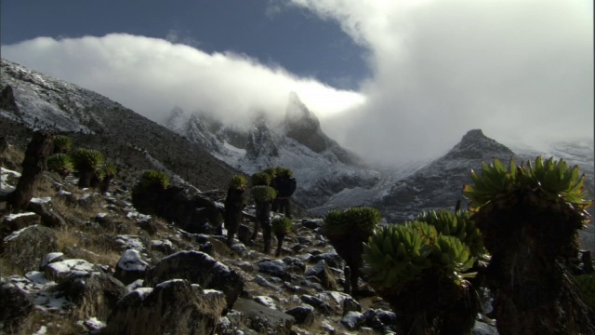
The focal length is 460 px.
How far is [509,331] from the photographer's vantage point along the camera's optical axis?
7.34m

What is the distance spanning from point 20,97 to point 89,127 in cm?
995

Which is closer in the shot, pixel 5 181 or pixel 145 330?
pixel 145 330

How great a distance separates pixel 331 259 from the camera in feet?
79.8

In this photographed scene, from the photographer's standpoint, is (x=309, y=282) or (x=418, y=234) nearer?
(x=418, y=234)

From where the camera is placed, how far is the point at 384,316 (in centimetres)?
1407

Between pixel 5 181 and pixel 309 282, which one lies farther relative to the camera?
pixel 309 282

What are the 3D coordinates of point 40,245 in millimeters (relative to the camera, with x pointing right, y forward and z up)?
(-4472, 8000, -1350)

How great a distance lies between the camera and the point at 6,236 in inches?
306

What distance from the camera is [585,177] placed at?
25.4 ft

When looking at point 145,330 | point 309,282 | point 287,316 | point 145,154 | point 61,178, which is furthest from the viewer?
point 145,154

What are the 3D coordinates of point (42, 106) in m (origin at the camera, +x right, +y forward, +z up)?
(-36.17, 65.19, 8.63)

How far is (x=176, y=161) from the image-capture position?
219 feet

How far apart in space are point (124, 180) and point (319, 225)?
16.9m

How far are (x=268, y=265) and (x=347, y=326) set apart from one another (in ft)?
18.1

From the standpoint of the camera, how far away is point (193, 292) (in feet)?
22.5

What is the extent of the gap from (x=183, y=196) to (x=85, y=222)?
13.4m

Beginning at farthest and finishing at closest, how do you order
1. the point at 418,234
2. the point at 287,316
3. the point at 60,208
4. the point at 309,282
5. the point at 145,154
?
the point at 145,154
the point at 309,282
the point at 60,208
the point at 287,316
the point at 418,234

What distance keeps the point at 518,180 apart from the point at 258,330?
5414mm

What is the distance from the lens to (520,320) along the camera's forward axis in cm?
725

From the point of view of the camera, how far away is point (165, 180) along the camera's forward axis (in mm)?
24703

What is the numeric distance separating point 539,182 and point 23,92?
247ft

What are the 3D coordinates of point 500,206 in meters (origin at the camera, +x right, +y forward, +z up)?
(3.42, 7.75, -0.65)
